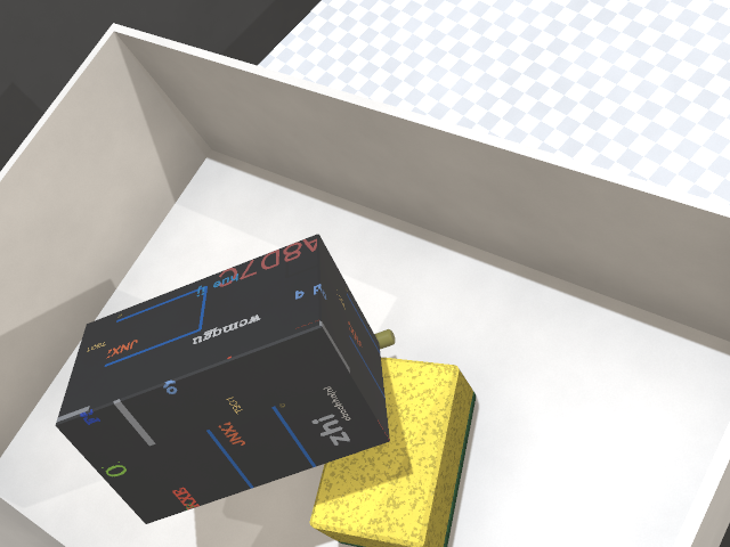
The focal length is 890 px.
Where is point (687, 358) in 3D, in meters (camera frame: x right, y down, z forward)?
(0.155, 0.041, 0.428)

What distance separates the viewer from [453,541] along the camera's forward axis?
42.5 centimetres

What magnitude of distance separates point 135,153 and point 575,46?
0.275 m

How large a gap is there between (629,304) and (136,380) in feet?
0.802

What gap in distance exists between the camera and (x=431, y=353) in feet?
1.553

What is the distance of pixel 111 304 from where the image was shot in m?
0.562

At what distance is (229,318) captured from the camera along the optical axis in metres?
0.369

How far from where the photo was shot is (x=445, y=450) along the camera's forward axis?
41.0 centimetres

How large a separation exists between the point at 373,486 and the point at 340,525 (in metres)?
0.023

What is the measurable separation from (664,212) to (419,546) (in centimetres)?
17.6

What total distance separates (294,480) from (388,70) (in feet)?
0.894

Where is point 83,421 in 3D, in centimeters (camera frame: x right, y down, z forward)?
(-11.4, 6.0, 36.2)

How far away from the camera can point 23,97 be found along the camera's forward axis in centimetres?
63.5

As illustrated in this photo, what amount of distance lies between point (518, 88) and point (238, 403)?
283mm

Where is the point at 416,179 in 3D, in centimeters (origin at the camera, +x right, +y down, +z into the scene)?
(2.6, -4.8, 45.4)

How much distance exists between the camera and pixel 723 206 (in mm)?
331

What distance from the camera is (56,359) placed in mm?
545

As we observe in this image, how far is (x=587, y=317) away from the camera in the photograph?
0.454 m
